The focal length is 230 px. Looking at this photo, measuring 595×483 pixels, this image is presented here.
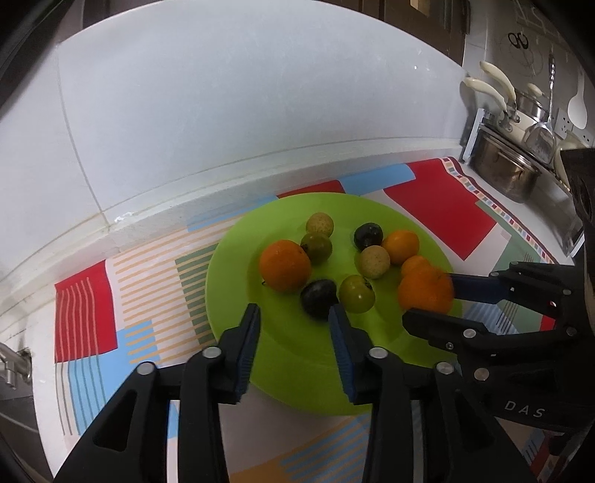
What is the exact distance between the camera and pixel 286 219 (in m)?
0.23

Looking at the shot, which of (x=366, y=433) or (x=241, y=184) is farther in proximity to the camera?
(x=241, y=184)

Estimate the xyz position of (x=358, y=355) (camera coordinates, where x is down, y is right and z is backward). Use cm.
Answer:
(3.9, 2.4, -7.7)

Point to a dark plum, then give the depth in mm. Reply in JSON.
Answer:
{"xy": [319, 298], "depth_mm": 152}

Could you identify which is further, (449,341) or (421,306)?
(421,306)

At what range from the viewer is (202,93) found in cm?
15.3

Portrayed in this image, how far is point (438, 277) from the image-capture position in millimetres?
121

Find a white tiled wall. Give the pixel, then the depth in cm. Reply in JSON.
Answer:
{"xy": [223, 123], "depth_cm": 18.4}

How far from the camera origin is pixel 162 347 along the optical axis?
0.476ft

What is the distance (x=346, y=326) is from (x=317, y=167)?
214 mm

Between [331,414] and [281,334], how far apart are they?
6.7cm

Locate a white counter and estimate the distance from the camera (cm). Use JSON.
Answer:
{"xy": [156, 219], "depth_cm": 19.7}

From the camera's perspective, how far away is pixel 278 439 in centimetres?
10.8

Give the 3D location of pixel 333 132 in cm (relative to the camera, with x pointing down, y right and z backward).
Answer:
(-15.0, 4.8, -25.4)

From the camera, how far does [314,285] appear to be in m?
0.16

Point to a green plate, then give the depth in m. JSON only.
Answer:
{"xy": [231, 271], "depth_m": 0.179}

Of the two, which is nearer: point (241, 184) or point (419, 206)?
point (241, 184)

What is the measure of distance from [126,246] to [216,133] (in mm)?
147

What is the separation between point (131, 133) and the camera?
0.14 metres

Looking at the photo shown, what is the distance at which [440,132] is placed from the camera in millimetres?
364

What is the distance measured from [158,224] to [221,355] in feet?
0.59
